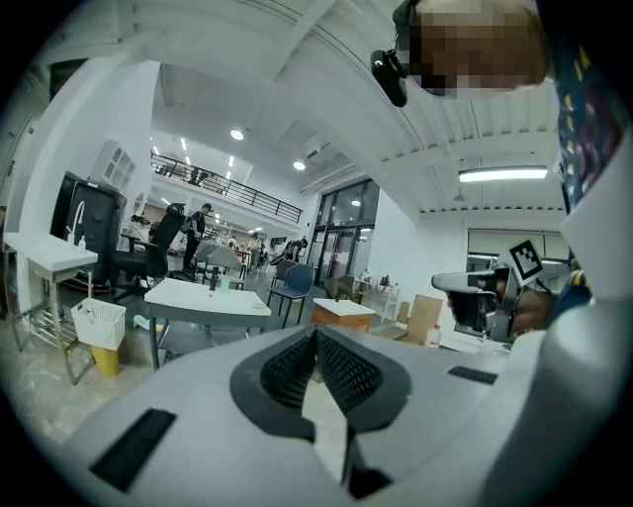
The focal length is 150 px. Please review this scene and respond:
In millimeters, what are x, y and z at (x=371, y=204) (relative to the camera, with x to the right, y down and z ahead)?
(1959, -1667, 4872)

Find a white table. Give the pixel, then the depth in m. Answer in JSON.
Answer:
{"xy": [204, 297], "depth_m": 0.794}

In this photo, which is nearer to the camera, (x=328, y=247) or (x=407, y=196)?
(x=407, y=196)

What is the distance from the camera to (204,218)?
113.14 inches

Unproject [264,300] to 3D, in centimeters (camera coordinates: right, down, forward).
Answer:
(-94.4, 90.3, 264.0)

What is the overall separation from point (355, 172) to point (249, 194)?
475.3 centimetres

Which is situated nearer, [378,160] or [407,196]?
[378,160]

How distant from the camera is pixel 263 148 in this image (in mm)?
5820

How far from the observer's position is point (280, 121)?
4.34 meters

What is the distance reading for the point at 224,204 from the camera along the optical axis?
18.245 ft

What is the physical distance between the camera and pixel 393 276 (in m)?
3.44

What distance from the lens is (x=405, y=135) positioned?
141.3 cm

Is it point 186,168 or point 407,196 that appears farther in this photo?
point 186,168

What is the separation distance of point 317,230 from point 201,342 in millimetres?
6349

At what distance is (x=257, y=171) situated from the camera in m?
6.44

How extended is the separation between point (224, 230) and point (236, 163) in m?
3.21

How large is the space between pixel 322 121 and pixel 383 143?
0.90 m

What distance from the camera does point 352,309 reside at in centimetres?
150.0
